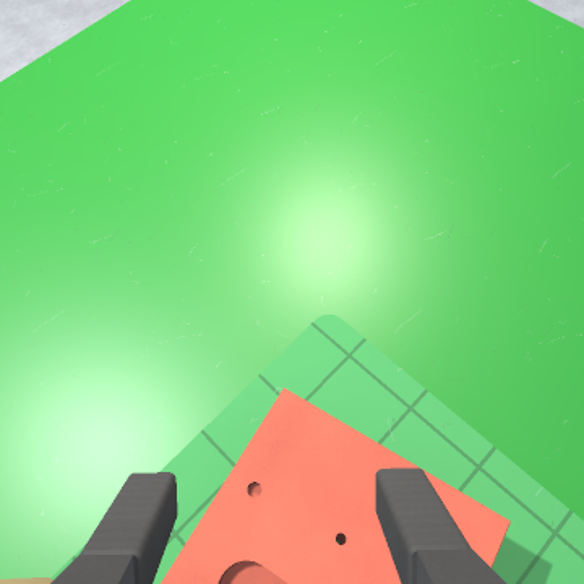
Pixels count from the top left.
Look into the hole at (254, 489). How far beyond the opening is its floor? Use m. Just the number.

0.004

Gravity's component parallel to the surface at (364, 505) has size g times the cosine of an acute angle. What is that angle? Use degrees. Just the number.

90

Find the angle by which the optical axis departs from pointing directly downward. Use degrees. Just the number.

27

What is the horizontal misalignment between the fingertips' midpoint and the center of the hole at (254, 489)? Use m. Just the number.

0.030

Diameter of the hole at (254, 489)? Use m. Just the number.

0.007

